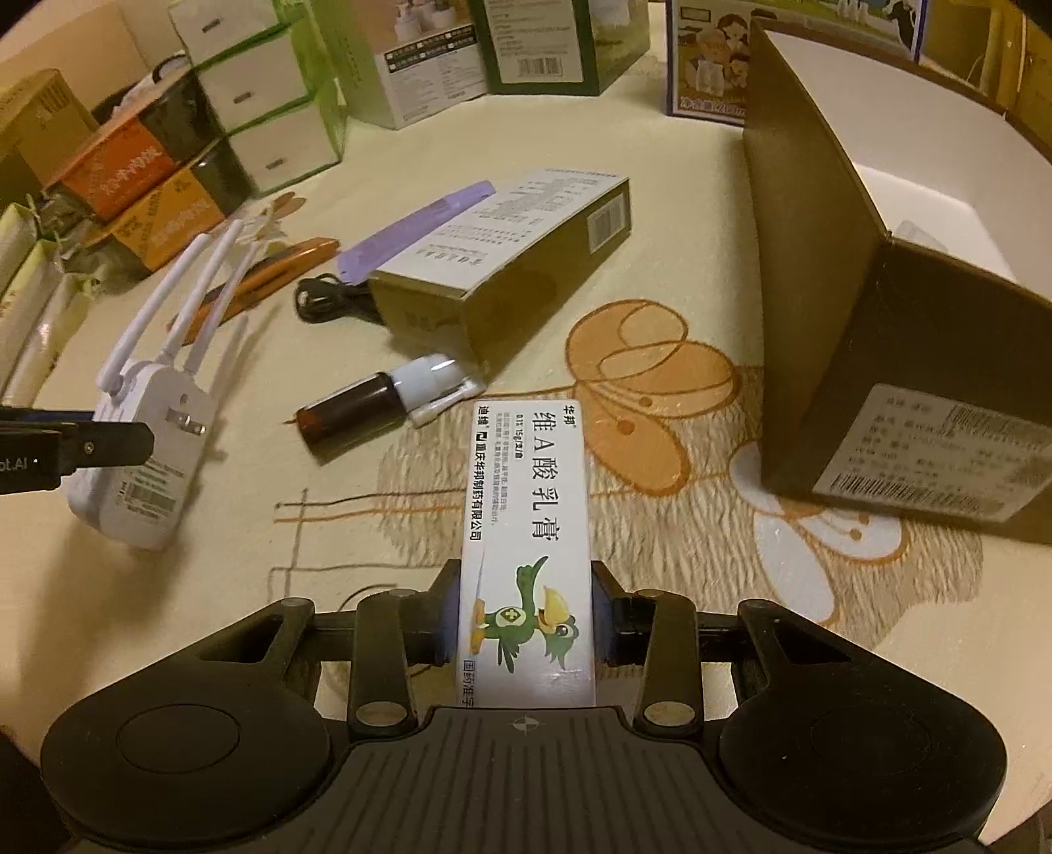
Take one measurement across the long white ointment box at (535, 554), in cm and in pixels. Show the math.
Actual span ≈ 3.4 cm
Edges: (462, 555), (590, 554)
Span in the image = √((590 - 462)² + (555 - 554)²) = 128 px
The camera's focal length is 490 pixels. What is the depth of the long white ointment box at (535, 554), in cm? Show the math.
Depth = focal length × actual span / span in the image = 490 × 3.4 / 128 = 13.0 cm
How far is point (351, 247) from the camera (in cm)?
31.0
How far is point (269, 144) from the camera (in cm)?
35.8
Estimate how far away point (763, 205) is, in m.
0.234
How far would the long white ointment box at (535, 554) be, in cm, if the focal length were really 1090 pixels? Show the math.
Depth = focal length × actual span / span in the image = 1090 × 3.4 / 128 = 29.0 cm
